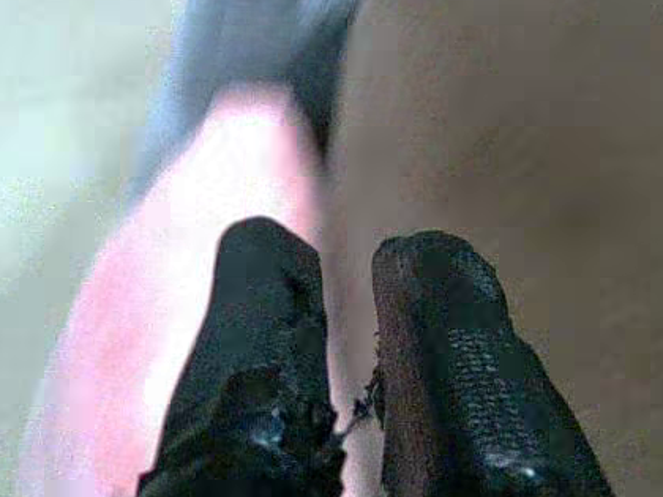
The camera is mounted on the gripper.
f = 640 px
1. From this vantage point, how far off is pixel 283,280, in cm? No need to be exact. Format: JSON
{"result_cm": 8}
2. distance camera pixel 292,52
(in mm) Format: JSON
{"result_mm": 391}
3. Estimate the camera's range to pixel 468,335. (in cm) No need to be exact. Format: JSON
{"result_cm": 7}
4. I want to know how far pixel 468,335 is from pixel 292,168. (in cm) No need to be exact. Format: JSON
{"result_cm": 27}
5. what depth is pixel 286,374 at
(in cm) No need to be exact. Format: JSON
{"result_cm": 7}
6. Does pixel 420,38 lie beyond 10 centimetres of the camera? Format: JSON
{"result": true}
